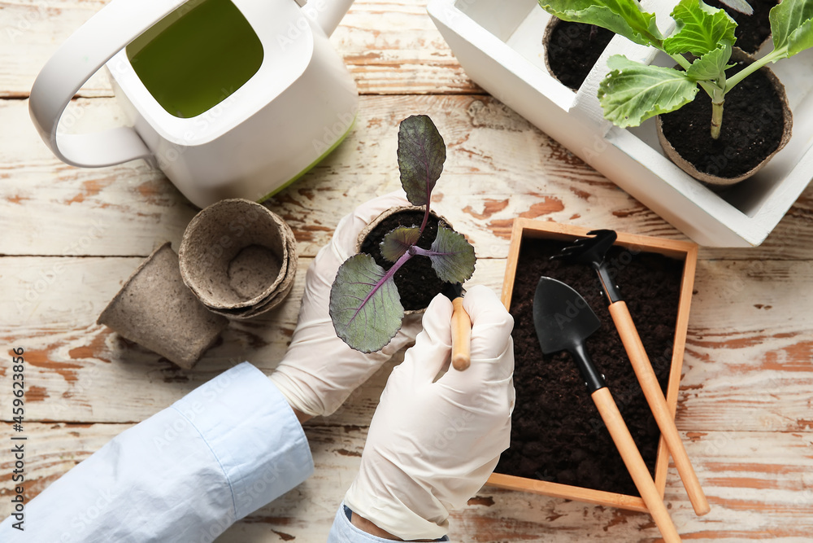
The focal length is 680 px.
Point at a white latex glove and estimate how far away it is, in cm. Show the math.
Position in the image: (315, 334)
Opposite edges: (310, 415), (367, 202)
Apparent span = √((367 − 310)² + (415 − 202)²) = 220 px
Real span ≈ 16.4 cm
Depth = focal length × real span ÷ apparent span = 680 × 16.4 ÷ 220 = 50.7 cm
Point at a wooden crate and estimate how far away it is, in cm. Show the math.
Position in the image: (676, 360)
Opposite edges: (597, 504), (619, 233)
Apparent span = √((619 − 597)² + (504 − 233)²) = 272 px
Real span ≈ 19.4 cm
Depth = focal length × real span ÷ apparent span = 680 × 19.4 ÷ 272 = 48.5 cm
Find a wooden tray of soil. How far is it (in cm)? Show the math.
Position in the image: (557, 383)
Opposite edges: (567, 497), (620, 234)
Apparent span = √((620 − 567)² + (497 − 234)²) = 268 px
Real span ≈ 19.4 cm
Depth = focal length × real span ÷ apparent span = 680 × 19.4 ÷ 268 = 49.2 cm
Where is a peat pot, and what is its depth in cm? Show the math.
Position in the image: (738, 132)
Opposite edges: (673, 161), (787, 96)
Apparent span = √((787 − 673)² + (161 − 96)²) = 131 px
Real span ≈ 8.6 cm
Depth = focal length × real span ÷ apparent span = 680 × 8.6 ÷ 131 = 44.6 cm
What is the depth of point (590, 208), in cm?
54.9
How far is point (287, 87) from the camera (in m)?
0.45
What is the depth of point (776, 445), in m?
0.53
